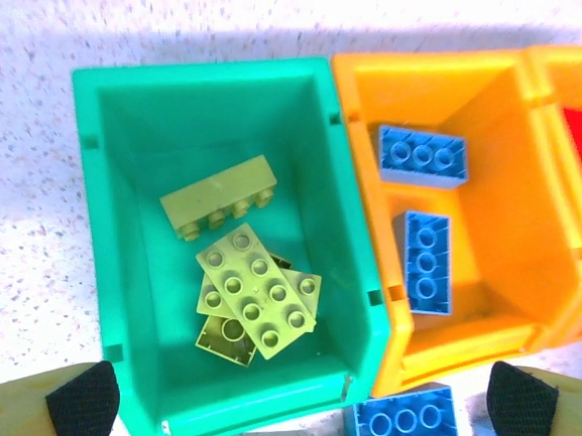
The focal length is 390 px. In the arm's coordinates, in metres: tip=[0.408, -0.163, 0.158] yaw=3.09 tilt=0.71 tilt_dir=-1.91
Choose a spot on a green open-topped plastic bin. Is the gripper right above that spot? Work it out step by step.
Green open-topped plastic bin: at (207, 81)
Going straight down, the gripper lands at: (254, 351)
Offset right in the picture ≈ -0.029 m
Offset up in the picture ≈ 0.125 m
Picture right, in the arm's axes = (cos(yaw), sin(yaw)) = (cos(3.09), sin(3.09)) = (-0.999, 0.052)
Picture up, in the arm's axes = (-sin(yaw), cos(yaw)) = (-0.052, -0.999)
Move = offset right × picture right + offset up × picture up = -0.029 × (-0.999, 0.052) + 0.125 × (-0.052, -0.999) = (0.022, -0.126) m
New position = tip + move = (0.408, -0.163) + (0.022, -0.126) = (0.430, -0.289) m
Distance to move = √(0.022² + (-0.126)²) = 0.128 m
Lined up (within 0.02 m)? 0.128 ≥ 0.02, so no
